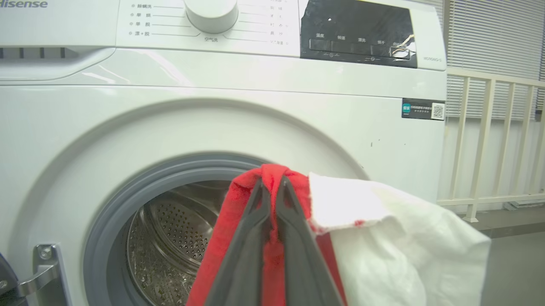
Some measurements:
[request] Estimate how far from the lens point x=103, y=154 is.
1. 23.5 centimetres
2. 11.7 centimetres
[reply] 1
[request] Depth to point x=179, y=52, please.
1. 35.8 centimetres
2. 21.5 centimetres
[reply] 2
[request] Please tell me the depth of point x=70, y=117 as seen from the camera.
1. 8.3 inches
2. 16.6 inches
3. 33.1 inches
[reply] 1
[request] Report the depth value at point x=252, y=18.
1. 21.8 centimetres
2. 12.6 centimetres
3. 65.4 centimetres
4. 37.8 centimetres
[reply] 1
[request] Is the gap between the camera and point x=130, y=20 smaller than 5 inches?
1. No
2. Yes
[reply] 1
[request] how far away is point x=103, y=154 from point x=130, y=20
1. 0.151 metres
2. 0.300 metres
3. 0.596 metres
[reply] 1
